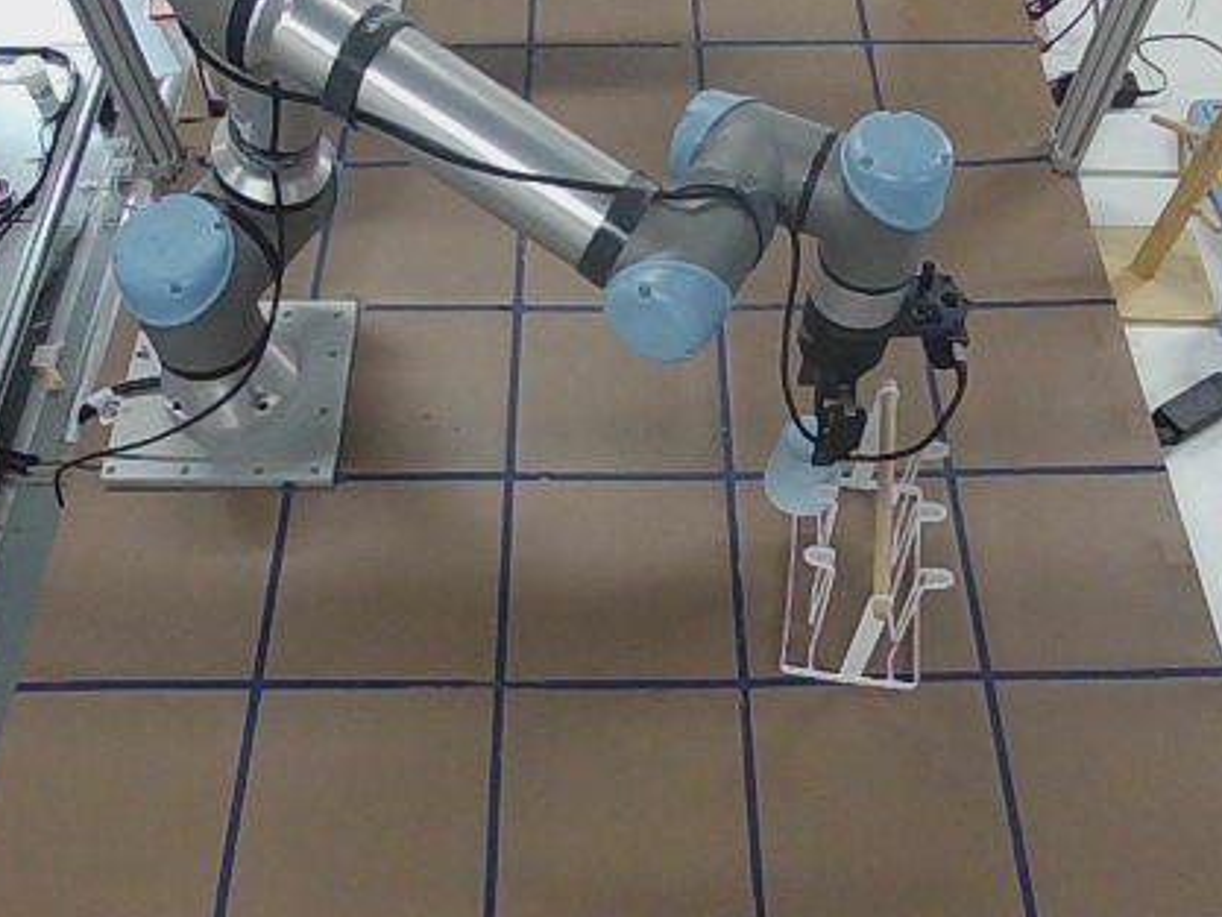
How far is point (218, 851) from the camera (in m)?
0.980
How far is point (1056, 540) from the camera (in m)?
1.133
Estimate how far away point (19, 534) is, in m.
2.057
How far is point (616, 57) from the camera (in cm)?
152.1
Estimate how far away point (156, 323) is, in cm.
105.1
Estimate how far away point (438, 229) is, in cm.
136.3
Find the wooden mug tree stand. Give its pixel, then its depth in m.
(1167, 268), 1.398 m
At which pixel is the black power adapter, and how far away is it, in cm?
(1217, 394), 129.8 cm
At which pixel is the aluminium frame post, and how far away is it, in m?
(1141, 1), 1.196 m
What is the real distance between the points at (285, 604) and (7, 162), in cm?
180.4
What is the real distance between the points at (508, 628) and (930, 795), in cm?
43.4
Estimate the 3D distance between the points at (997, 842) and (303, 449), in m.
0.807
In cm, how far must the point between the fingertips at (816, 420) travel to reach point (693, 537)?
20.4
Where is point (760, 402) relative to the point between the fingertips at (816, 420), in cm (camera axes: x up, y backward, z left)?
4.2, -21.9, 2.2
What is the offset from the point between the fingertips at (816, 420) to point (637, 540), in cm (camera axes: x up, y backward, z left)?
-11.3, -13.4, 16.4
